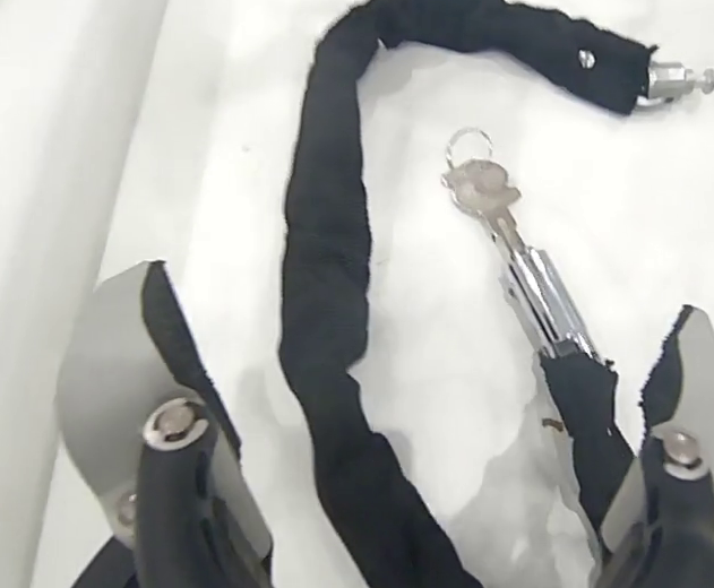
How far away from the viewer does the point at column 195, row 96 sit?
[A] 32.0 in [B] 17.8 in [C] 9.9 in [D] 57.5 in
C

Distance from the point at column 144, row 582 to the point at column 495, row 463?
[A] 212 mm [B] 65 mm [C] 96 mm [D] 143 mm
D

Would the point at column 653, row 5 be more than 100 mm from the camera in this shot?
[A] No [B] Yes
B

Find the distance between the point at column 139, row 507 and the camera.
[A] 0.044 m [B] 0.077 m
B

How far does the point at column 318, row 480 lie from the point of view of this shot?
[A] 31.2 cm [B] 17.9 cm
B

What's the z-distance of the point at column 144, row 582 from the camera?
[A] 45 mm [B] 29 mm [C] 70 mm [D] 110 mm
C

